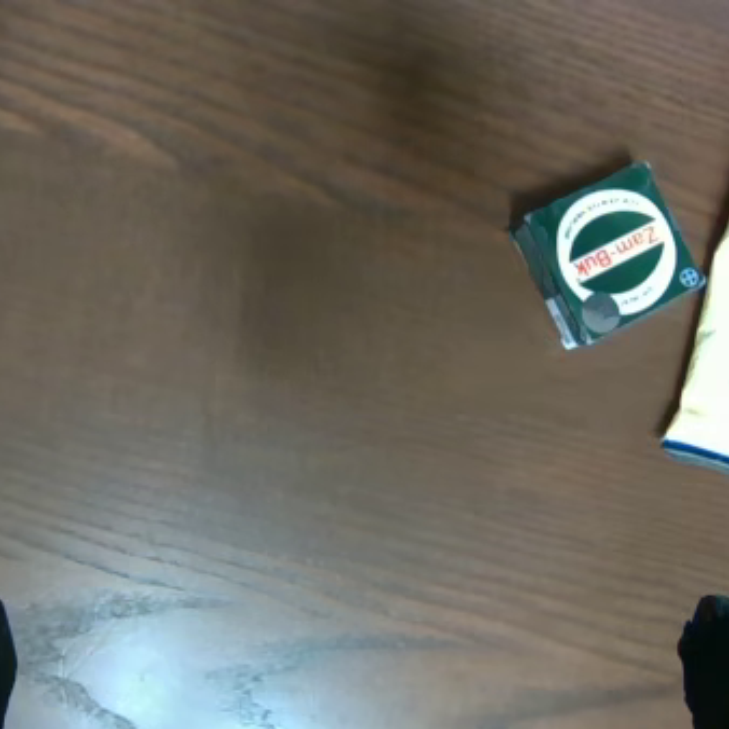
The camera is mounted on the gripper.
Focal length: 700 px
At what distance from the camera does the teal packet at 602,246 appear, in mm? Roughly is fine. Roughly 304 millimetres.
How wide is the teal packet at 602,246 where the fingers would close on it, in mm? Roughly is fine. Roughly 66 millimetres.
